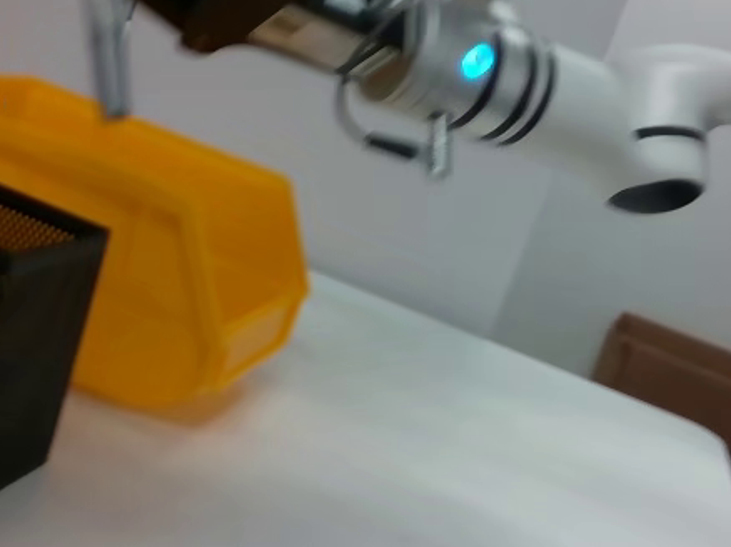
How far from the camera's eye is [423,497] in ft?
1.725

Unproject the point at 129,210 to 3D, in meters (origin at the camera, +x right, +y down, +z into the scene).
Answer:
(-0.111, -0.030, 0.475)

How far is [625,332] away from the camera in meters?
2.558

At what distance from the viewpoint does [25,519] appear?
388mm

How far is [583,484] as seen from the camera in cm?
61.7

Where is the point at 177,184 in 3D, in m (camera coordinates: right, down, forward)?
(-0.111, -0.053, 0.597)

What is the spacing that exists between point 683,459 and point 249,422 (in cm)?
34.2

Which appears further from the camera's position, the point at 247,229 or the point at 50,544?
the point at 247,229

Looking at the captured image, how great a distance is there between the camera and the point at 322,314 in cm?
76.8

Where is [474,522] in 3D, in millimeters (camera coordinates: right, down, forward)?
(55, 127, 518)

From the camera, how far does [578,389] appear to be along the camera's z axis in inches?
31.42

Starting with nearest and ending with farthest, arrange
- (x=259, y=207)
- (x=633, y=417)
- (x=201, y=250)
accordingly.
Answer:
(x=201, y=250), (x=259, y=207), (x=633, y=417)

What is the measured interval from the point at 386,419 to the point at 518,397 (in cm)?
15.4

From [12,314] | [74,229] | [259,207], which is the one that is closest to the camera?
[12,314]

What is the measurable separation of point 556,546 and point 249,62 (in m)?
0.521

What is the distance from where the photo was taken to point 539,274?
260.0 cm

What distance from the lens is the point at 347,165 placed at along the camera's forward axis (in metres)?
0.887

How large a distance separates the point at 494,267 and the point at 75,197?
0.475 m

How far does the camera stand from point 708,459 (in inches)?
29.27

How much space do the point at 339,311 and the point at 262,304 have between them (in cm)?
20.5

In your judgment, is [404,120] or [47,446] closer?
[47,446]

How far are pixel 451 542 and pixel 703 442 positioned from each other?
35.9 cm

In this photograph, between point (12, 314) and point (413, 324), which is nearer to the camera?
point (12, 314)
